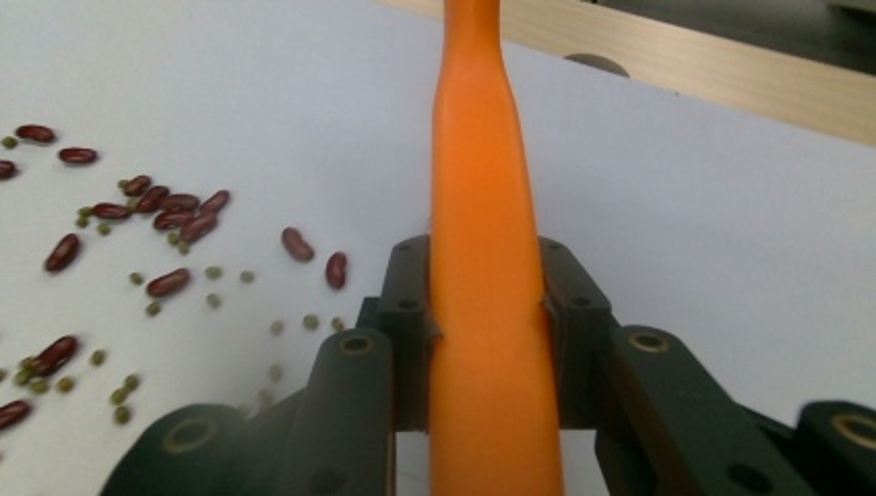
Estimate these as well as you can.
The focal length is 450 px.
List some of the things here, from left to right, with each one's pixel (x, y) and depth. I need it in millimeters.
red kidney bean: [36, 133]; 210 mm
red kidney bean: [54, 356]; 155 mm
red kidney bean: [67, 249]; 177 mm
red kidney bean: [71, 156]; 204 mm
red kidney bean: [102, 209]; 188 mm
red kidney bean: [139, 184]; 196 mm
red kidney bean: [149, 201]; 192 mm
red kidney bean: [168, 220]; 187 mm
red kidney bean: [172, 282]; 171 mm
red kidney bean: [172, 201]; 192 mm
red kidney bean: [193, 230]; 185 mm
red kidney bean: [217, 201]; 193 mm
red kidney bean: [292, 240]; 183 mm
red kidney bean: [335, 269]; 177 mm

